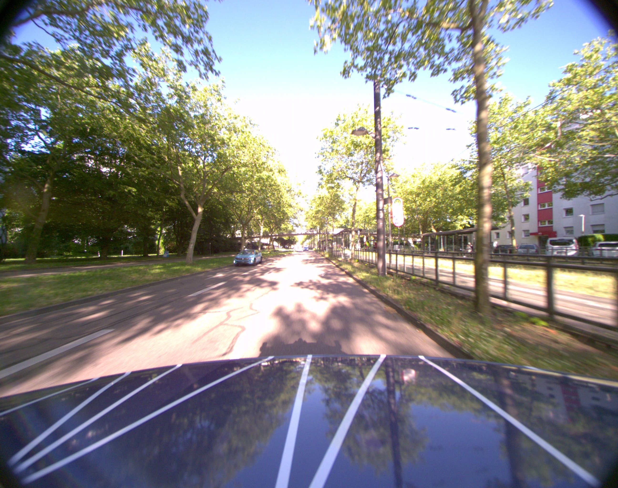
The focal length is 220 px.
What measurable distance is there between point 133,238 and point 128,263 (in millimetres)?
2546

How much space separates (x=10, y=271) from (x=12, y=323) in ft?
36.3

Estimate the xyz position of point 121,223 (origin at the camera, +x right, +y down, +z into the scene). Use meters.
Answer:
(-18.12, -2.23, 20.90)

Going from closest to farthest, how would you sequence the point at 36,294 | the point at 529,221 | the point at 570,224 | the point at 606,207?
the point at 36,294 < the point at 606,207 < the point at 570,224 < the point at 529,221

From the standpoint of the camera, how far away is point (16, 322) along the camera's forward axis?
17.3 feet

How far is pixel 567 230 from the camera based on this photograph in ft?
106

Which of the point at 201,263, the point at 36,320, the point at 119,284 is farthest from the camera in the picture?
the point at 201,263

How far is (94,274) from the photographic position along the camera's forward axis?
11051 mm

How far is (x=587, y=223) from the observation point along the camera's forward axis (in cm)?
2991

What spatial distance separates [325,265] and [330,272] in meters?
5.47

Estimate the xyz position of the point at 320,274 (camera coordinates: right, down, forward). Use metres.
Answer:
(0.60, 1.66, 12.82)

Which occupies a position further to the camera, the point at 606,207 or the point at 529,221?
the point at 529,221

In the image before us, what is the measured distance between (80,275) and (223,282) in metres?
6.87

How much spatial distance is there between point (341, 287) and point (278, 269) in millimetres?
8448

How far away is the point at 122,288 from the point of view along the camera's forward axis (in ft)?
28.5

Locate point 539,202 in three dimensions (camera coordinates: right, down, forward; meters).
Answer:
(37.73, -7.27, 35.63)

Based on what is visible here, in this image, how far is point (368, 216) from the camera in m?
44.7

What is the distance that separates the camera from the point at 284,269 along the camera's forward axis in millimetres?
16011

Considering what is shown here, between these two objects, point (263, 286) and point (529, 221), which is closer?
point (263, 286)

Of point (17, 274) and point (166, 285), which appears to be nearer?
point (166, 285)

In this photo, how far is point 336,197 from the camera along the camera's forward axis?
1029 inches

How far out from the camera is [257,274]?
13.7m

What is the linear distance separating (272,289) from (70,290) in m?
7.37
